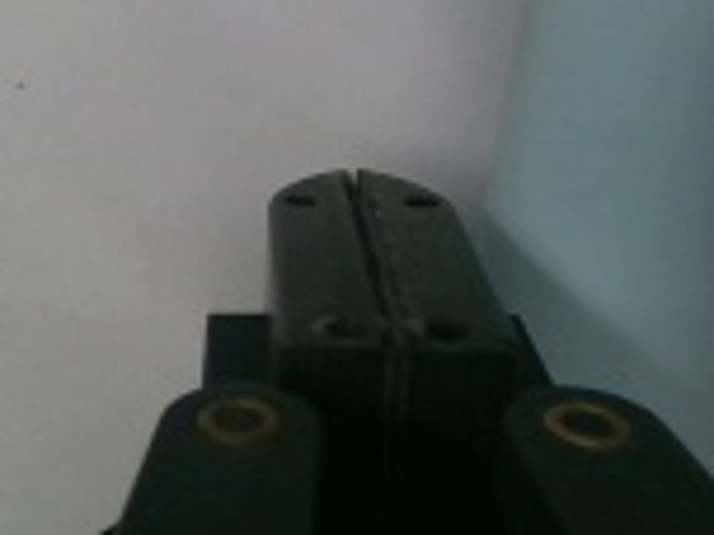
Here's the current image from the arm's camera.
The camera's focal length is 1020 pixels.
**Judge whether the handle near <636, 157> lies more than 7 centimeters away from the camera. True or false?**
true

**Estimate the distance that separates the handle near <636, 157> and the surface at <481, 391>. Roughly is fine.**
3 centimeters

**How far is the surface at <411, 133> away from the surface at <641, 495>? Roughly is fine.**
6 centimeters

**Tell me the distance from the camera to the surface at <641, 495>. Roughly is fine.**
6 centimeters

